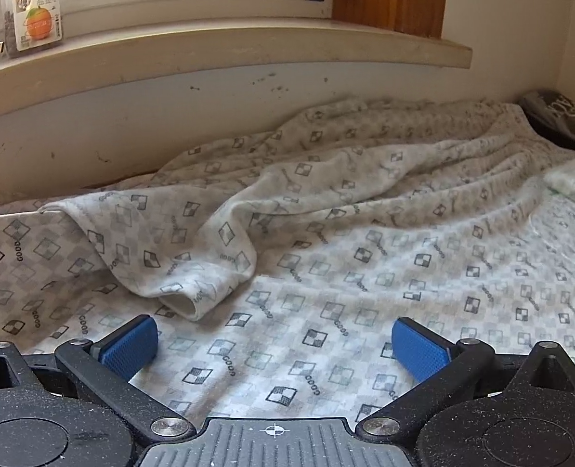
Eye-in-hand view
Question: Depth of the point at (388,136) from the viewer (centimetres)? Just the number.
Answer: 31.8

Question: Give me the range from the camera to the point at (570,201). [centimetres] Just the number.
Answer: 27.5

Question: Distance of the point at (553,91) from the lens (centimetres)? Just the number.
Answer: 54.6

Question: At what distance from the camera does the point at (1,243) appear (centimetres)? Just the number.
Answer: 12.1

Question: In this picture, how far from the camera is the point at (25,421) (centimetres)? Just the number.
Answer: 4.7

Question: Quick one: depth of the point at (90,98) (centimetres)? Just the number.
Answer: 21.3

